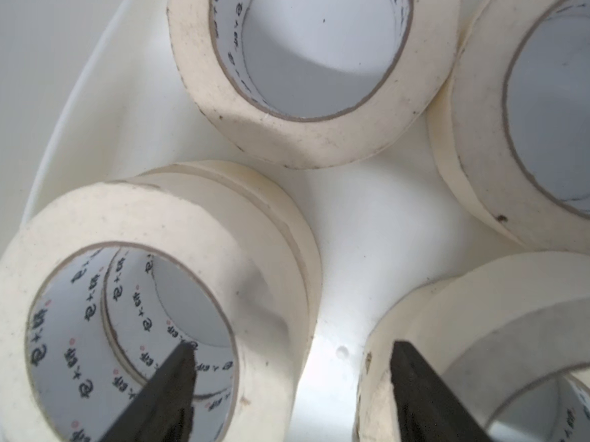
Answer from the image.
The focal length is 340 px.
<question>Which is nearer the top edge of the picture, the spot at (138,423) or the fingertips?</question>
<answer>The fingertips</answer>
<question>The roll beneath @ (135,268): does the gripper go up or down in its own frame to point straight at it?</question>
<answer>Down</answer>
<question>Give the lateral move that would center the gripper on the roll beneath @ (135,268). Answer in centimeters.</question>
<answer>Left 8.1 cm</answer>
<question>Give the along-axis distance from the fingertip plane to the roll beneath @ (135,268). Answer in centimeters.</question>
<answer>About 6.8 cm</answer>
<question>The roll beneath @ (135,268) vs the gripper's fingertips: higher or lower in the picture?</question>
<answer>Higher</answer>
